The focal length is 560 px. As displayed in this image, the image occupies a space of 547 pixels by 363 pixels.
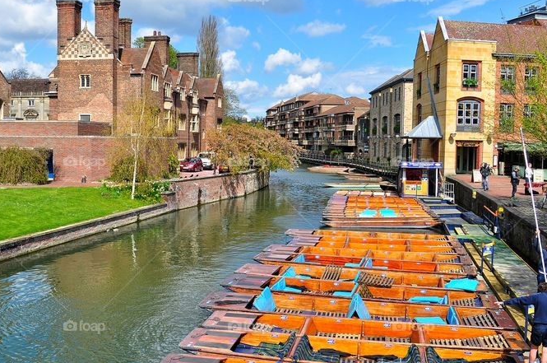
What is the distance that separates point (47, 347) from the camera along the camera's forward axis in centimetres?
1186

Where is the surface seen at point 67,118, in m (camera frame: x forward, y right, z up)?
(42.39, -15.93, 4.82)

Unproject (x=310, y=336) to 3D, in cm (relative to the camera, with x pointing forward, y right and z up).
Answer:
(1089, 70, -296)

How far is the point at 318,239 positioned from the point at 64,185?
1771cm

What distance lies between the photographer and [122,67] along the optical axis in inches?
1667

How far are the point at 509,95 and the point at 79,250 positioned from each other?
34.3m

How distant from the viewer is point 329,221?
2830cm

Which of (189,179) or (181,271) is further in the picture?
(189,179)

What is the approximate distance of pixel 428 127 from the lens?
1683 inches

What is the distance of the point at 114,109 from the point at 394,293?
108 ft

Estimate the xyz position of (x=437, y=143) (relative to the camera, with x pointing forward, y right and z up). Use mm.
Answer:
(44839, 12665, 2946)

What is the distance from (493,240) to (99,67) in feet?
103

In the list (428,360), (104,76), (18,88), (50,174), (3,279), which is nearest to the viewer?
(428,360)

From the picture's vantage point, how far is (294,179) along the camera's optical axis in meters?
60.7

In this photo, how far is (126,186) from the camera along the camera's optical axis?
31.1 m

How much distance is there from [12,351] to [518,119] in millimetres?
31884

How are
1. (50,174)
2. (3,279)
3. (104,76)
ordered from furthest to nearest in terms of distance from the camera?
1. (104,76)
2. (50,174)
3. (3,279)

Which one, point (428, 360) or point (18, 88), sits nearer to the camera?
point (428, 360)

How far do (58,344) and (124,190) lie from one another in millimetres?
19738

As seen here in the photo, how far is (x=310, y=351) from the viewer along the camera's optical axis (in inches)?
417

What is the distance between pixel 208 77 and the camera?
7324 cm

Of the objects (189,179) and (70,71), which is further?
(70,71)

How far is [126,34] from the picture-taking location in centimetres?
4726
